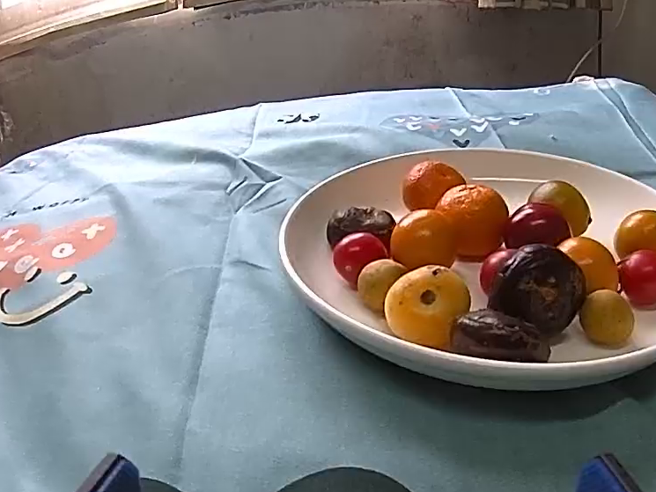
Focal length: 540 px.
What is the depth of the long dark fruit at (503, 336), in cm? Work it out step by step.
Actual size ~ 4.0 cm
Opposite edges: (453, 328), (549, 344)
Size in pixels = sqrt((549 - 453)**2 + (344 - 328)**2) = 97 px
Depth = focal length * actual size / size in pixels = 540 * 4.0 / 97 = 22.3 cm
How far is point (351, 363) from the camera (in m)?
0.255
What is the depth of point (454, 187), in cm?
31.9
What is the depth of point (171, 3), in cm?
90.7
